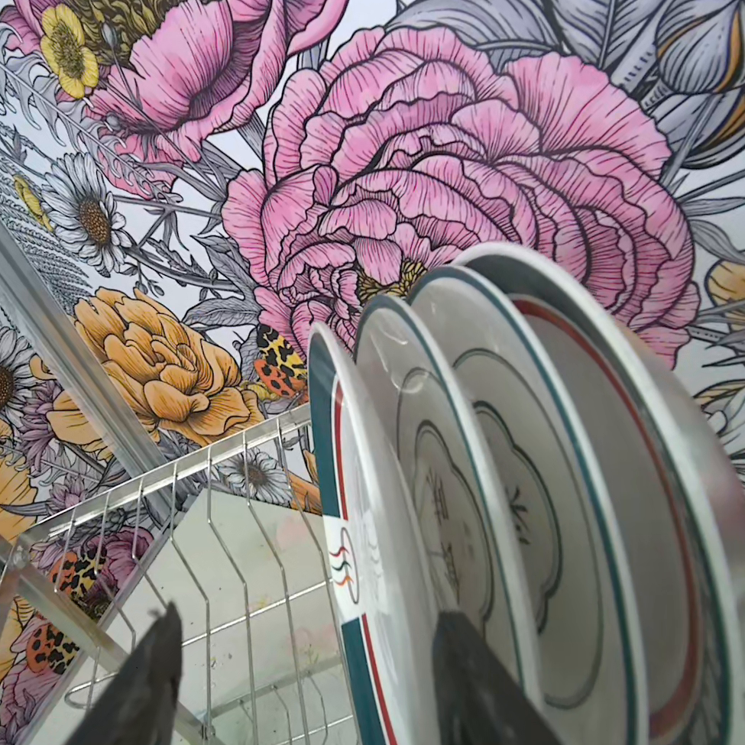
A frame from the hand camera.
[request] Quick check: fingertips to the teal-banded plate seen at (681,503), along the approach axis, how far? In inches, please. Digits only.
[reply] 1.0
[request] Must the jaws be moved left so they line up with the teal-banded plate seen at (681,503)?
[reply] nope
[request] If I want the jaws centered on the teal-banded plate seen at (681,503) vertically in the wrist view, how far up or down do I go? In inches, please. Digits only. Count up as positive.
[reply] +0.3
